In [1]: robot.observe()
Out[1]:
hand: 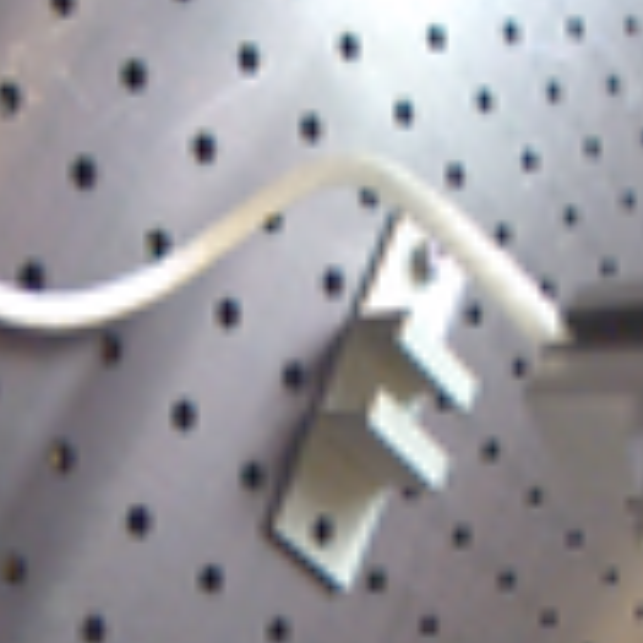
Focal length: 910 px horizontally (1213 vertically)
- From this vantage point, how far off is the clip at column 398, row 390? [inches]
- 10.5 inches.
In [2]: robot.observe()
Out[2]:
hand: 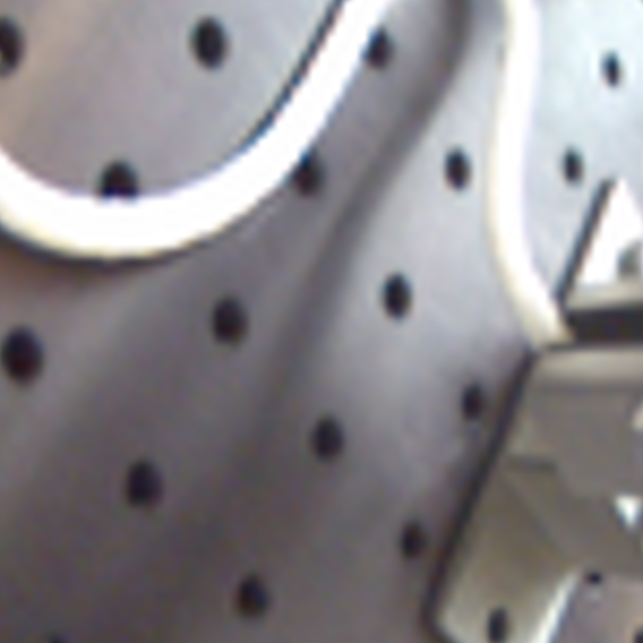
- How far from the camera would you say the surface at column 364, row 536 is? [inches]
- 6.4 inches.
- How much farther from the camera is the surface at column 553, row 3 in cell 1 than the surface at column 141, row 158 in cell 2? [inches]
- 7.1 inches.
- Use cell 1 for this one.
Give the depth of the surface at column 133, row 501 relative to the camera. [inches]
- 9.2 inches.
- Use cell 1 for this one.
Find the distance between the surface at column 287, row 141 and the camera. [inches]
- 10.3 inches.
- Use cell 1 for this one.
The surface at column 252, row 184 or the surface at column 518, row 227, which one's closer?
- The surface at column 252, row 184.
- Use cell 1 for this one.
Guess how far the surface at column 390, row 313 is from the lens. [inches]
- 10.1 inches.
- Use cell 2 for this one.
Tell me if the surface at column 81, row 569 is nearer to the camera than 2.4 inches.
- No.
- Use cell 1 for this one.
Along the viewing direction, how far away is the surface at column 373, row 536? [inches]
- 10.7 inches.
